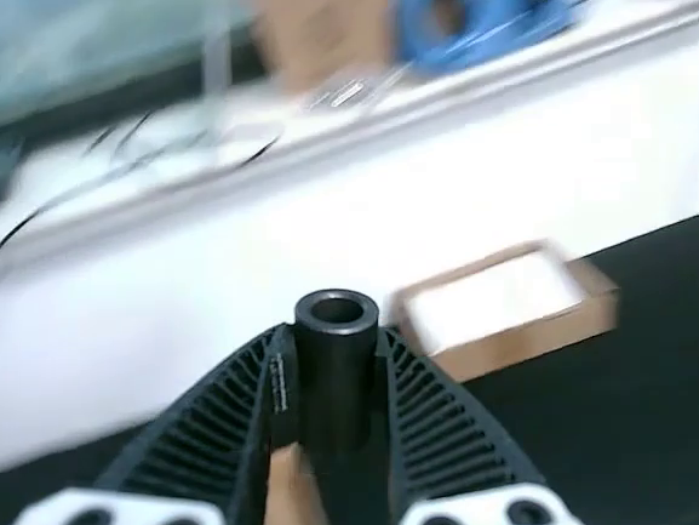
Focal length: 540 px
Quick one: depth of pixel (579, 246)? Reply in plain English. I'd estimate 64.8 cm.
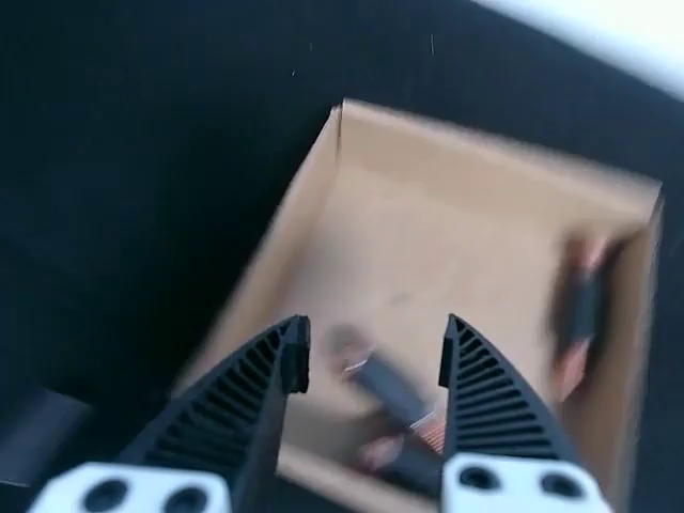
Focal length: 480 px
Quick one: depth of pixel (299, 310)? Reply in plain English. I'd estimate 22.9 cm.
